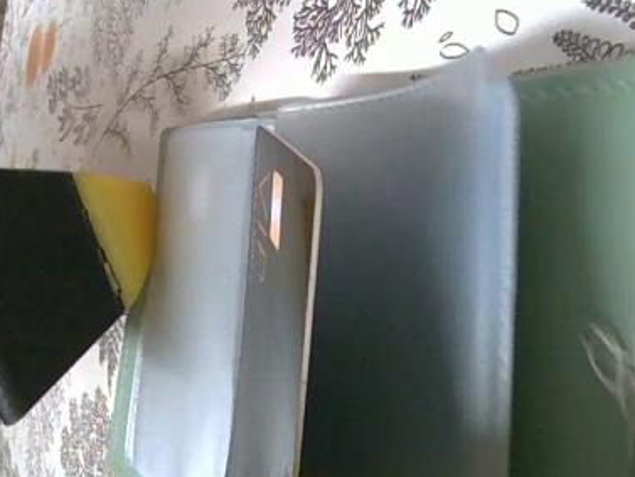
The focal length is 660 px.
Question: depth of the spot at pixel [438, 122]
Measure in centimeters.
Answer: Looks like 10.0 cm.

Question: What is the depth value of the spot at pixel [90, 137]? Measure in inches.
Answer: It's roughly 10.8 in from the lens.

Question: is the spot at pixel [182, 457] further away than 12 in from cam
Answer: Nope

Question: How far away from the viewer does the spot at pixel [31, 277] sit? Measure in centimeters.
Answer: Around 14.4 cm.

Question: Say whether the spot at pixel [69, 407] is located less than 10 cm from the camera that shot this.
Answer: Nope

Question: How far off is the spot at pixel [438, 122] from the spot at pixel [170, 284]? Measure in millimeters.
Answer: Close to 98 mm.

